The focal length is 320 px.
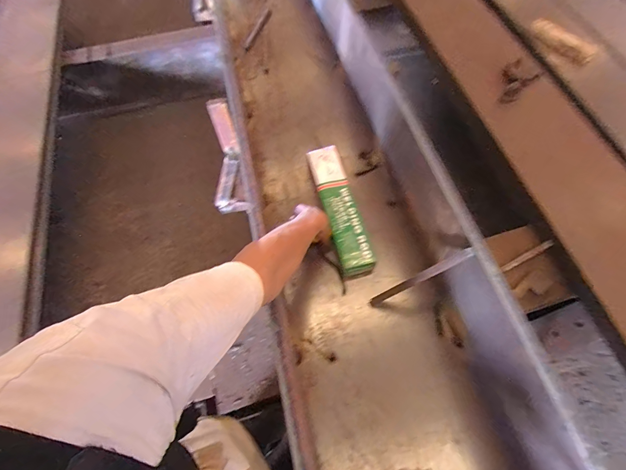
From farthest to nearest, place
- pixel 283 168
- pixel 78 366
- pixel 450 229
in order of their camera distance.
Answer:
pixel 283 168, pixel 450 229, pixel 78 366

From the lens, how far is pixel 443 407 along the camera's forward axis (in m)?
0.626

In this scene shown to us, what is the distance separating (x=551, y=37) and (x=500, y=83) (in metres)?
0.695

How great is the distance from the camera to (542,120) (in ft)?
5.274

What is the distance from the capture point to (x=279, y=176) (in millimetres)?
907

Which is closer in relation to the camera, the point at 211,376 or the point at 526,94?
the point at 211,376

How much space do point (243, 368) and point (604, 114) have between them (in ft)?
6.807

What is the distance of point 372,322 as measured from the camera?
0.717 metres

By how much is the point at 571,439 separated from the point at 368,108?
94.9 cm

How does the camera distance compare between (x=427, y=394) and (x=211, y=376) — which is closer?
(x=427, y=394)

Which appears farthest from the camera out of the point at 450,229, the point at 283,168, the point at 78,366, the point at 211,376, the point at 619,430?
the point at 619,430

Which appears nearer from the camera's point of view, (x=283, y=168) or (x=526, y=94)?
(x=283, y=168)

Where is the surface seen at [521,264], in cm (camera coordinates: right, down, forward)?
(82.4, 11.8, 124.0)

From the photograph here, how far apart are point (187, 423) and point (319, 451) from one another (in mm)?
282

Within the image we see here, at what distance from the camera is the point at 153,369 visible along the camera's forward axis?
242mm

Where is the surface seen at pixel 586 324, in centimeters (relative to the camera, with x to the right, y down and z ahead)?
(121.4, 39.6, 139.0)

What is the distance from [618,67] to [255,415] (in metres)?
2.460

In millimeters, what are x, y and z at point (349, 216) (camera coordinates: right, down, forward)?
(92, -45, 778)

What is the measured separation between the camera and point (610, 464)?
1.372m

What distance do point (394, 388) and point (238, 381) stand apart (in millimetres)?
673

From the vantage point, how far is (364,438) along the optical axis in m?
0.620

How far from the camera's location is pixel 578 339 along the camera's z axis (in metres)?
1.419

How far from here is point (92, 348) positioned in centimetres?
21.0
